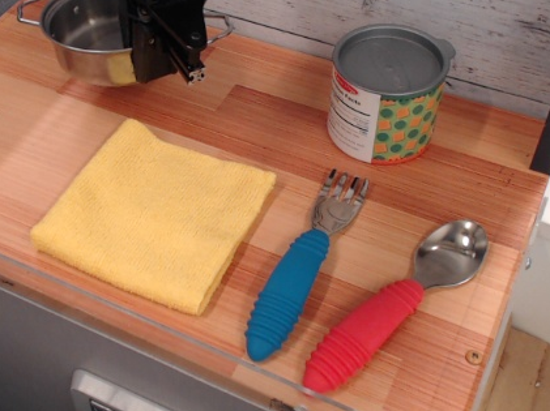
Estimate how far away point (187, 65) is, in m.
0.424
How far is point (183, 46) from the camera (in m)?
0.433
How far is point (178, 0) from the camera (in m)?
0.427
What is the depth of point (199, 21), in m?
0.419
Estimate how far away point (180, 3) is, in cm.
42.6
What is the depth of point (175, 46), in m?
0.432
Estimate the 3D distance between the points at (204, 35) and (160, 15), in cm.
2.7
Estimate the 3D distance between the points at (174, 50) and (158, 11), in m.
0.023
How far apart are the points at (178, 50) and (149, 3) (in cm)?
2.9
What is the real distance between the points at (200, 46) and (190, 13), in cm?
2.3
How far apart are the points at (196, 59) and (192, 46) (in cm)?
1.4
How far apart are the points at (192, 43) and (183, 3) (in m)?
0.030
